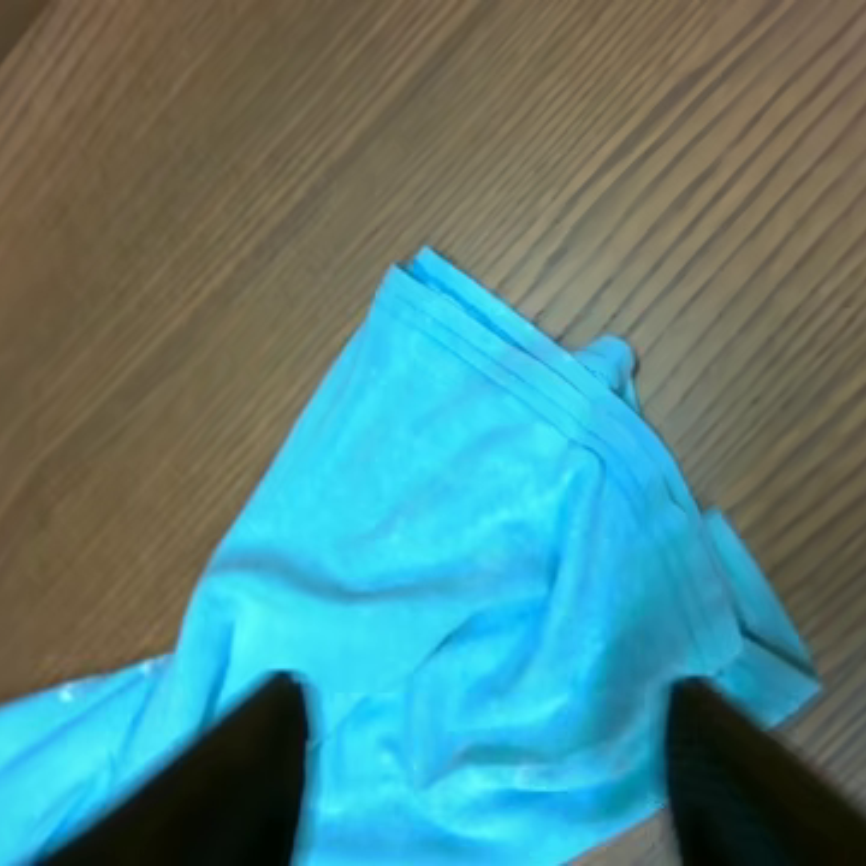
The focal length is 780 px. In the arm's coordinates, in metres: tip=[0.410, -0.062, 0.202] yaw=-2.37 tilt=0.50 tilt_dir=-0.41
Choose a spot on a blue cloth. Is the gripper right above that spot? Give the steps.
Blue cloth: pixel (477, 566)
Going straight down, the gripper lands at: (596, 538)
Gap right in the picture ≈ -0.046 m
Gap up in the picture ≈ -0.013 m
Picture right, in the arm's axes = (cos(yaw), sin(yaw)) = (cos(-2.37), sin(-2.37)) = (-0.717, -0.697)
Picture up, in the arm's axes = (-sin(yaw), cos(yaw)) = (0.697, -0.717)
Move = gap right · picture right + gap up · picture up = -0.046 · (-0.717, -0.697) + (-0.013) · (0.697, -0.717) = (0.024, 0.041) m
Goal = tip + move = (0.410, -0.062) + (0.024, 0.041) = (0.434, -0.021) m
Length of the move = √(0.024² + 0.041²) = 0.048 m
Lined up (within 0.02 m)? 0.048 ≥ 0.02, so no
